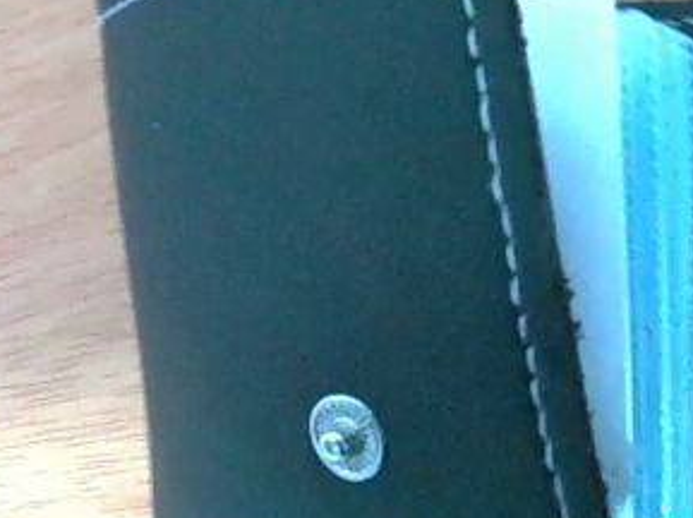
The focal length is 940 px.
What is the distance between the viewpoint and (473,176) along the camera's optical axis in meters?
0.085

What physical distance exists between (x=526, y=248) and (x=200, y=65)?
43 mm

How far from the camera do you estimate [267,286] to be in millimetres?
102

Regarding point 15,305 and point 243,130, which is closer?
point 243,130

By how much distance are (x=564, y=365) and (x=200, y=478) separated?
0.170 feet

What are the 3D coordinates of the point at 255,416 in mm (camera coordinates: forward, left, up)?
(107, 10, -18)

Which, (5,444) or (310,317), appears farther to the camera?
(5,444)

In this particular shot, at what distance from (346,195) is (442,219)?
1.1 centimetres

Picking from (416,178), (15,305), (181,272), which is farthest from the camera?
(15,305)

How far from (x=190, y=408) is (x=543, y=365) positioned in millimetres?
48

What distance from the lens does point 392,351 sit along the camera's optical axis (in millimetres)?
93

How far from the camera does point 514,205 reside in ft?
0.275

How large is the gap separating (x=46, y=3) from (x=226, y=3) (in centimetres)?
5.5

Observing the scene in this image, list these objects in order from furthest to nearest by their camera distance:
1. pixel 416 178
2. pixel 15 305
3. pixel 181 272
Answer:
pixel 15 305
pixel 181 272
pixel 416 178

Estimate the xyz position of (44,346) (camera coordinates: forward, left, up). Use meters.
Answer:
(0.150, 0.049, -0.014)

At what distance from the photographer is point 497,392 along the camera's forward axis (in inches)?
3.43

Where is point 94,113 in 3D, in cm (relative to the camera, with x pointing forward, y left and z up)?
(14.2, 3.8, 2.2)

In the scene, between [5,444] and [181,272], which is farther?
[5,444]

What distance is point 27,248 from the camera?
0.148 m

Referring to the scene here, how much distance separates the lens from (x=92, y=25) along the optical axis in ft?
0.460

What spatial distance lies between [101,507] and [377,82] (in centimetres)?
9.4

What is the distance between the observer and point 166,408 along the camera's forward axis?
0.387 ft

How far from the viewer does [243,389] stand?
107 millimetres
